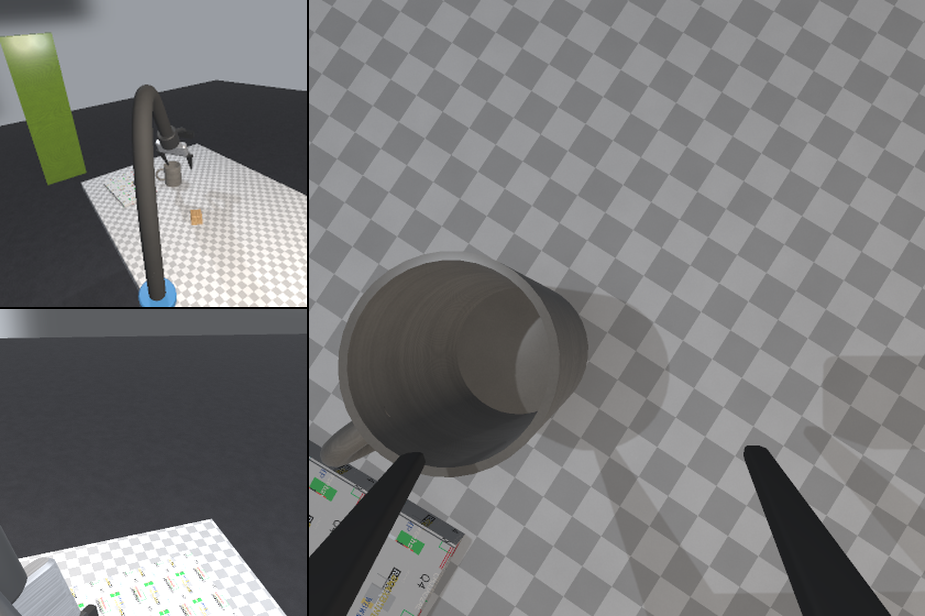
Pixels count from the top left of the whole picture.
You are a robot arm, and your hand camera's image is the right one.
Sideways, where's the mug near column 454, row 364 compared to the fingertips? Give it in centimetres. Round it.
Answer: Left by 7 cm.
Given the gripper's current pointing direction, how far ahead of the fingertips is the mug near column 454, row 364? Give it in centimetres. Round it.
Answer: 9 cm.
